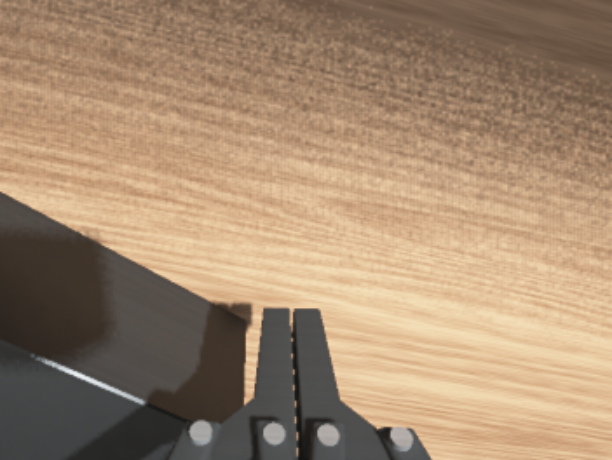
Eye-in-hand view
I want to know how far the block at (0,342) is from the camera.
about 11.1 centimetres
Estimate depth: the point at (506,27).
about 13.3 centimetres
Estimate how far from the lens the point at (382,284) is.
about 18.0 centimetres
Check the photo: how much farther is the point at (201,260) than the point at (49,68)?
about 4.1 centimetres
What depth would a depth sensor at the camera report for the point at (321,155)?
about 14.9 centimetres
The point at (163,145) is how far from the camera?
about 14.1 centimetres
